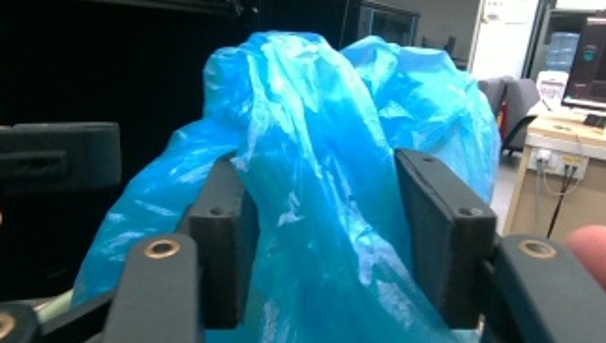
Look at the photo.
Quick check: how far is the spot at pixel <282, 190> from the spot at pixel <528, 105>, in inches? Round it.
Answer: Roughly 157 in in a straight line.
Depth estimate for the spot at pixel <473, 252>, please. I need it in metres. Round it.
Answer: About 0.07 m from the camera.
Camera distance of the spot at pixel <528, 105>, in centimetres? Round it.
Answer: Roughly 352 cm from the viewpoint.
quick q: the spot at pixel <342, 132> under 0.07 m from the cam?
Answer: No
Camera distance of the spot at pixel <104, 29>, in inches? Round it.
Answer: 44 in.
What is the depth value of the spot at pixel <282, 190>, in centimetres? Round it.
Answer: Roughly 9 cm.
